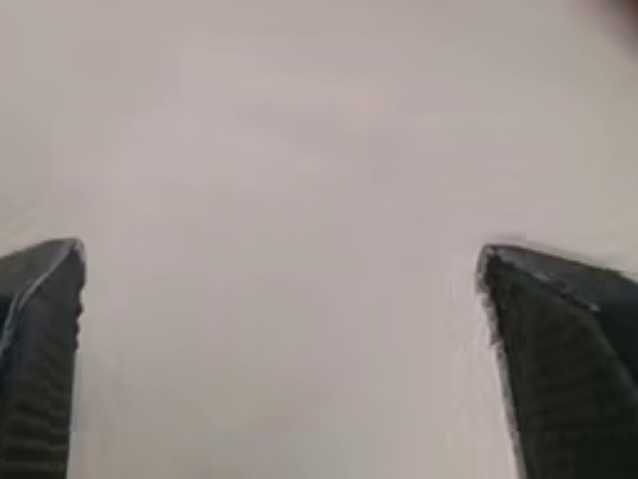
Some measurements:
**What's the range from the camera to pixel [497, 304]?
A) 19 cm B) 5 cm C) 3 cm D) 10 cm**
D)

**farther from camera: pixel [629, 470] or pixel [522, 438]?
A) pixel [522, 438] B) pixel [629, 470]**
A)

**What depth does the camera see pixel [16, 460] at?
A) 2 cm B) 3 cm C) 1 cm D) 7 cm**
D)

**how far away is pixel [624, 353] from the camera in this shot
A) 7 cm B) 13 cm**
A)

**Roughly how far is pixel [624, 353] from pixel [16, 460] in the actual scene?
A) 3 cm B) 4 cm C) 8 cm**
B)

